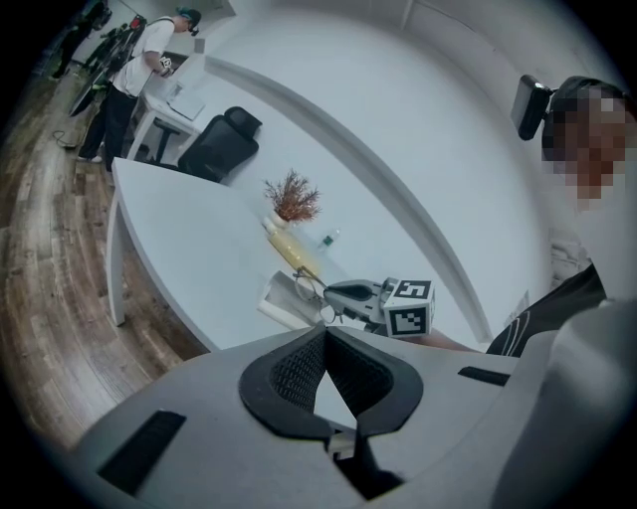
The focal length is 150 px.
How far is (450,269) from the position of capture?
1.07 meters

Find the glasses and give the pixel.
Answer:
[308,287]

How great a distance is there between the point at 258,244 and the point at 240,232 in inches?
2.65

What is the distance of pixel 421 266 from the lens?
1.09m

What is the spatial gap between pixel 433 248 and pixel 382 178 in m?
0.69

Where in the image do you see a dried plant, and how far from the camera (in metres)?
(293, 196), 0.538 metres

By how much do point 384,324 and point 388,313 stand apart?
32mm

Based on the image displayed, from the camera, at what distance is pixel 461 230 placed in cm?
86.9

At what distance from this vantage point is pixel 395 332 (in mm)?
198

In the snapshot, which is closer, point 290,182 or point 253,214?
point 290,182

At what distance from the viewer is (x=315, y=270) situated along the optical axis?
537 millimetres

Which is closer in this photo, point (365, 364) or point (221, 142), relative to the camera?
point (365, 364)

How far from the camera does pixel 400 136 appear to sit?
79.3cm

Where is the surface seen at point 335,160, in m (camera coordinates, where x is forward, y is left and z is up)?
(1.001, -0.107, 0.687)

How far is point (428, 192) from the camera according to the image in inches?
33.47

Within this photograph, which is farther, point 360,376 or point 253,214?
point 253,214

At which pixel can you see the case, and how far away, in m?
[279,300], 0.319 m

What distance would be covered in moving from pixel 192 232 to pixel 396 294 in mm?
404

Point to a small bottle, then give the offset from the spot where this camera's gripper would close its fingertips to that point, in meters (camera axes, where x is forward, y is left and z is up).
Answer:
(325, 239), offset (0.955, -0.025, 0.157)

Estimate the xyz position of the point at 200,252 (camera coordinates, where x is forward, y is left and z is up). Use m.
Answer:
(0.247, 0.235, 0.003)

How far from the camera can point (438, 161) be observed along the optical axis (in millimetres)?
796
